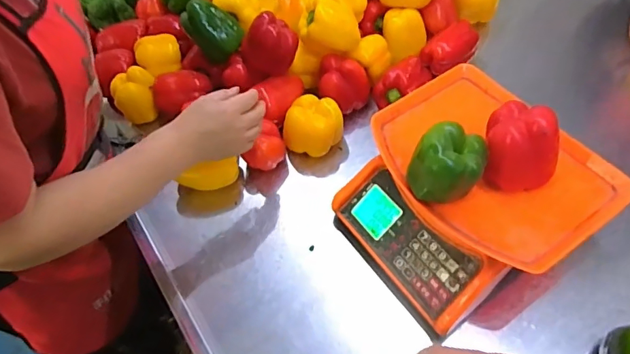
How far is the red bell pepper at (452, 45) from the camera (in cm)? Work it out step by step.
Edge pixels: (424, 65), (477, 31)
Real span ≈ 11.2 cm
Span in pixels = √((477 − 424)² + (65 − 31)²) = 63 px
Focal length ≈ 470 px
Distance = focal length × real span ÷ span in pixels = 470 × 11.2 ÷ 63 = 83.6 cm
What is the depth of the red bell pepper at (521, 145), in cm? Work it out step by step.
Edge pixels: (516, 100), (516, 192)
Real span ≈ 10.7 cm
Span in pixels = 192 − 100 = 92 px
Distance = focal length × real span ÷ span in pixels = 470 × 10.7 ÷ 92 = 54.7 cm
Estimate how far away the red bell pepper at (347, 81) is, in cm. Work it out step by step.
Edge pixels: (343, 55), (344, 114)
Real span ≈ 9.8 cm
Span in pixels = √((344 − 343)² + (114 − 55)²) = 59 px
Distance = focal length × real span ÷ span in pixels = 470 × 9.8 ÷ 59 = 78.1 cm
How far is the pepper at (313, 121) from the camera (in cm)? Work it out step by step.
Edge pixels: (313, 94), (313, 157)
Real span ≈ 10.0 cm
Span in pixels = 157 − 94 = 63 px
Distance = focal length × real span ÷ span in pixels = 470 × 10.0 ÷ 63 = 74.6 cm
